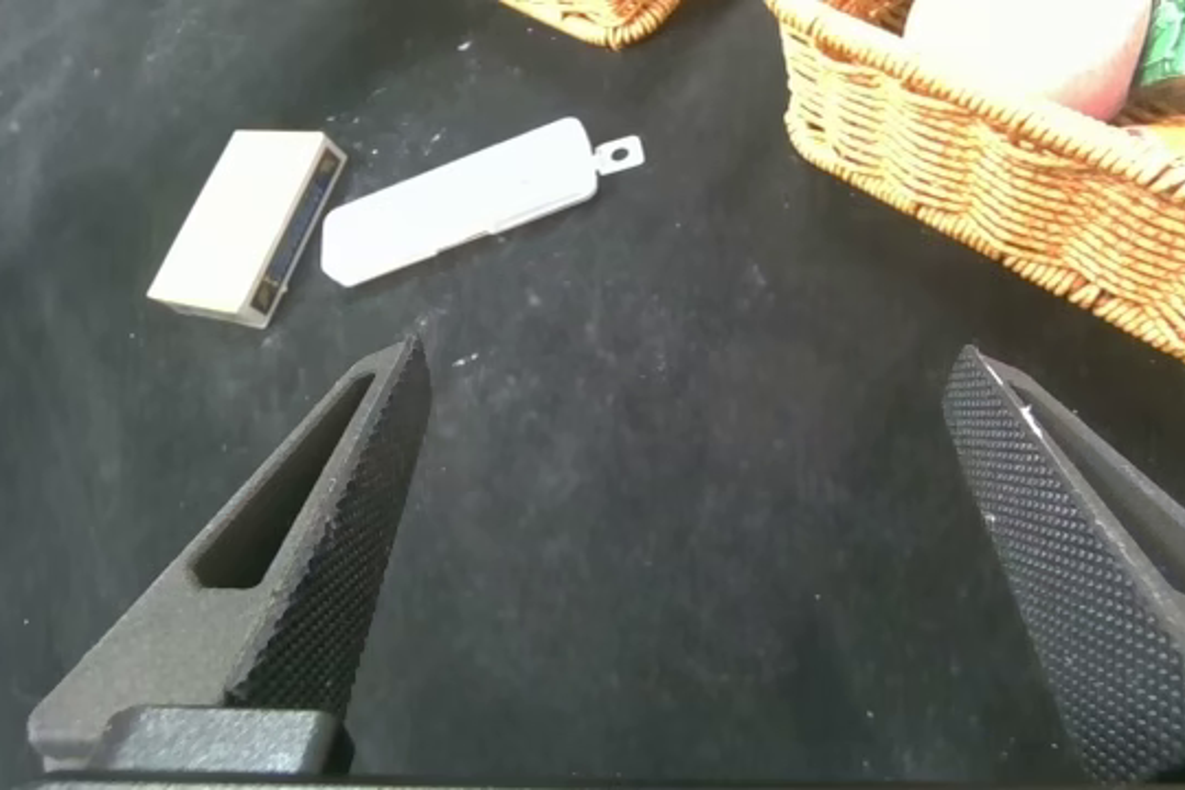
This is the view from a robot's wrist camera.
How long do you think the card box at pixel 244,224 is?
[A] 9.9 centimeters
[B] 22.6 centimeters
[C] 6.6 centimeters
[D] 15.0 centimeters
A
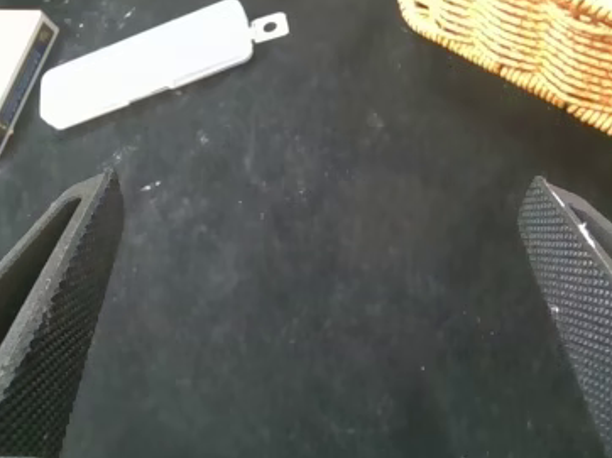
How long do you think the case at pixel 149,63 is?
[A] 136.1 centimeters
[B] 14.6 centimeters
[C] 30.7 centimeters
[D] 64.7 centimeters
B
